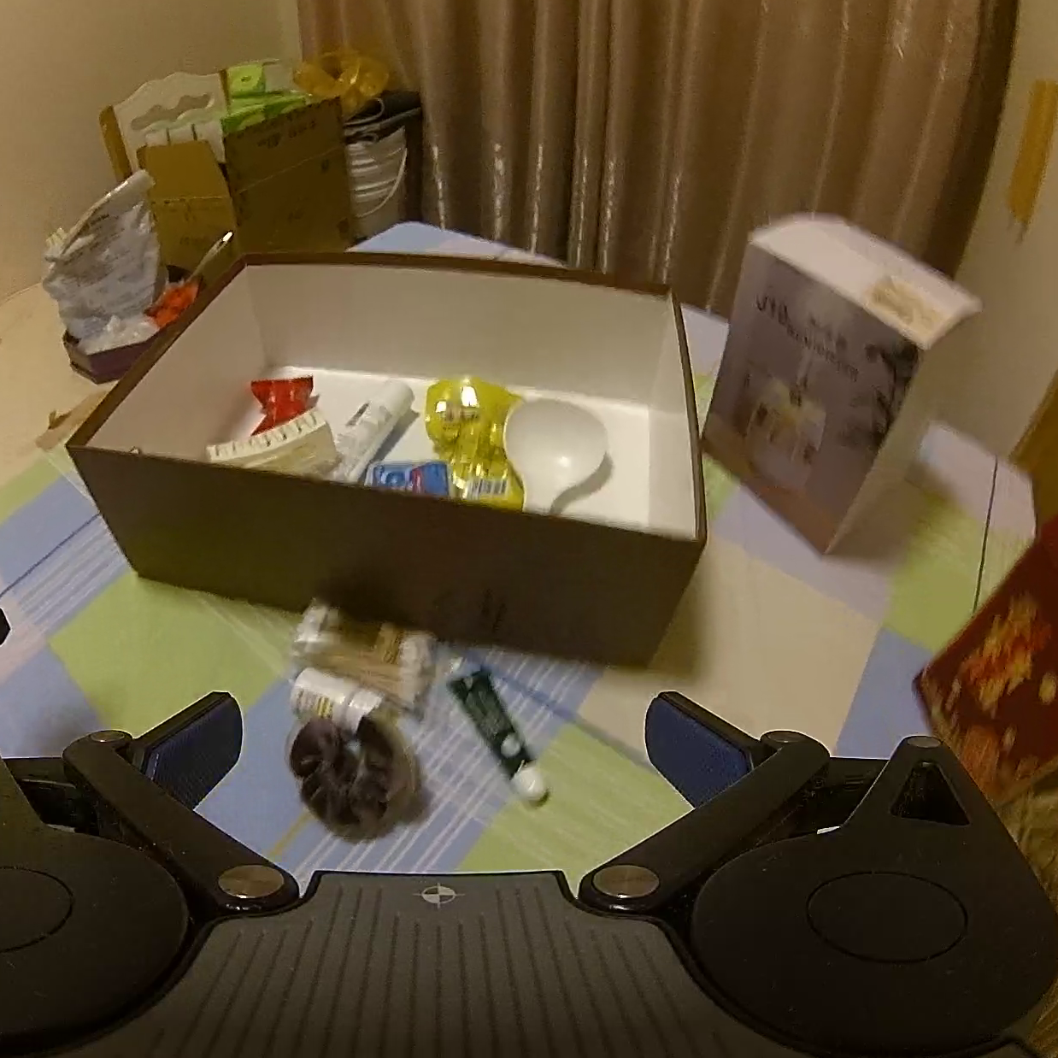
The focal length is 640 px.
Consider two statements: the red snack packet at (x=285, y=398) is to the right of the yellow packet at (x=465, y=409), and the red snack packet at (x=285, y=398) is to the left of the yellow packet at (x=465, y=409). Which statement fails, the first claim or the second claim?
the first claim
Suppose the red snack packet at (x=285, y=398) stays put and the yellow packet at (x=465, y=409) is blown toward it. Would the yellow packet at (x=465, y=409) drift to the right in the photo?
no
